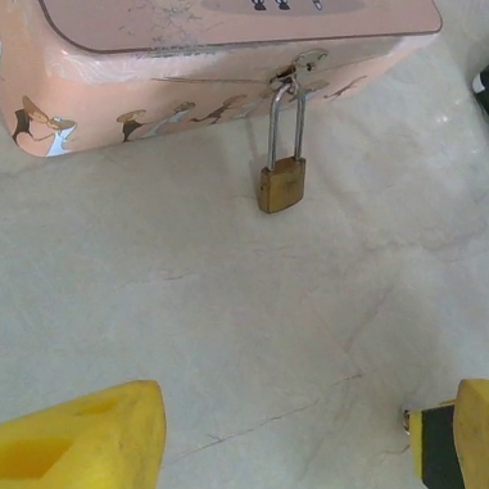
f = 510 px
* **wrist cam up-down from the gripper's centerline to the pink box near (159,12):** 5.9 centimeters up
* **the padlock near (283,182) camera distance:** 28.3 centimeters
* **the pink box near (159,12) side-to-side offset from the jaws:** 5.5 centimeters to the left
* **the pink box near (159,12) forward distance from tips along the gripper's pointing direction:** 13.5 centimeters
